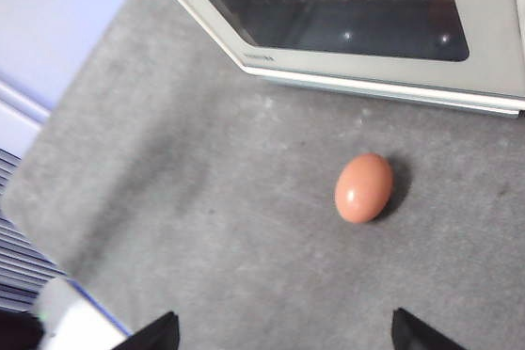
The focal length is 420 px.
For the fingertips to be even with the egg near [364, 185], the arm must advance 215 millimetres.
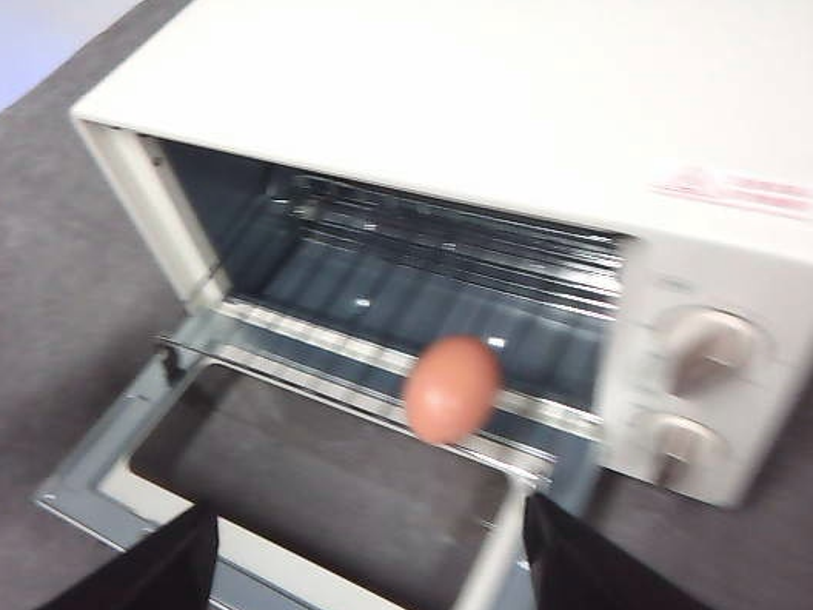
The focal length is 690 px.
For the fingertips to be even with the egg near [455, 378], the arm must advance 230 millimetres.
